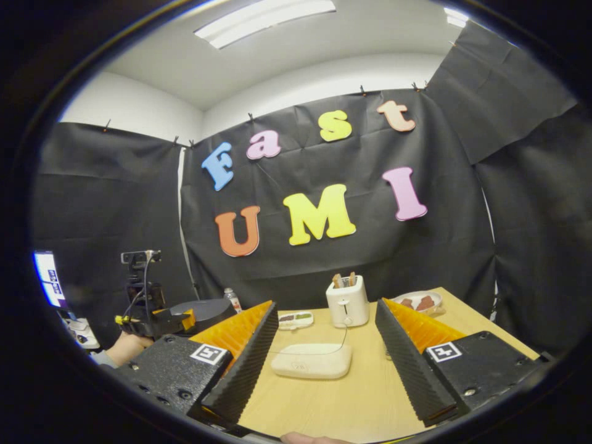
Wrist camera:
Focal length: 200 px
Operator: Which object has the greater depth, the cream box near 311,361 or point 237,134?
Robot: Point 237,134, by depth.
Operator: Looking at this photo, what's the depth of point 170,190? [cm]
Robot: 118.3 centimeters from the camera.
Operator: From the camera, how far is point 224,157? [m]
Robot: Maybe 1.211 meters.
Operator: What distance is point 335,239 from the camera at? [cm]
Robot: Roughly 97.6 centimeters.
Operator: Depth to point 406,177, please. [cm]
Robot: It's 87.6 centimeters away.
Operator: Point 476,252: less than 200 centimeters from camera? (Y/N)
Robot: Y
